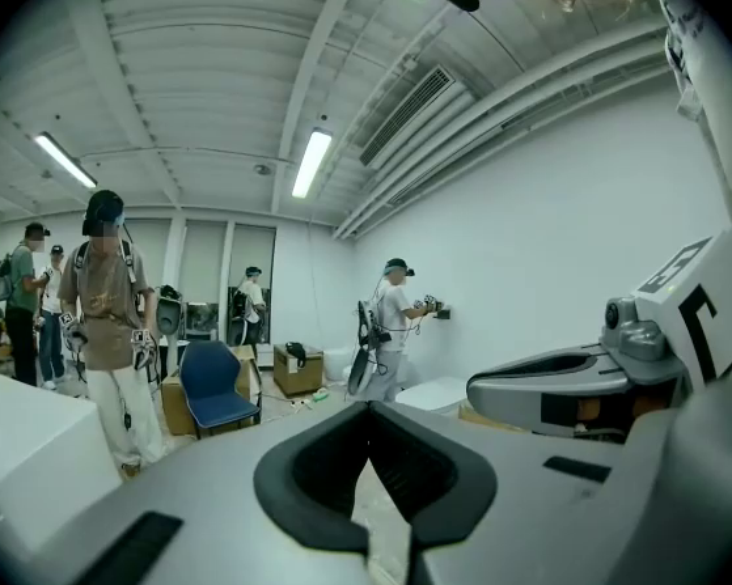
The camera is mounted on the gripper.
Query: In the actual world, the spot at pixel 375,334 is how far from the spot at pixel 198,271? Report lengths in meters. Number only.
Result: 3.25
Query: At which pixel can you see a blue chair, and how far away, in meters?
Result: 218,384, 1.17 metres
